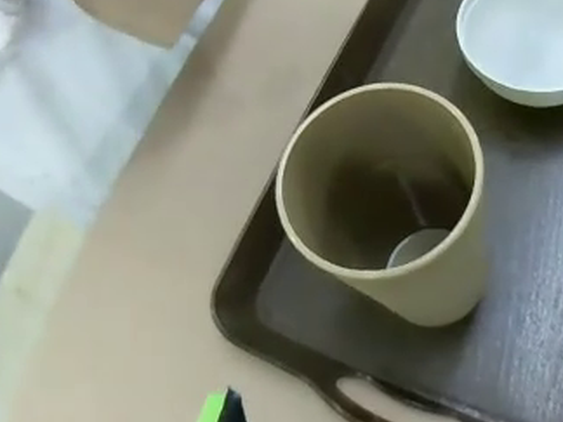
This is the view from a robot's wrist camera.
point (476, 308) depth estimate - 370 mm.
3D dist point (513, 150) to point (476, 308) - 113 mm.
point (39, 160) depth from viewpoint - 589 mm.
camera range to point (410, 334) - 379 mm.
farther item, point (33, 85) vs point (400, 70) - Point (33, 85).
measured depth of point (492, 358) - 355 mm.
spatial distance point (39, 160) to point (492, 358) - 454 mm.
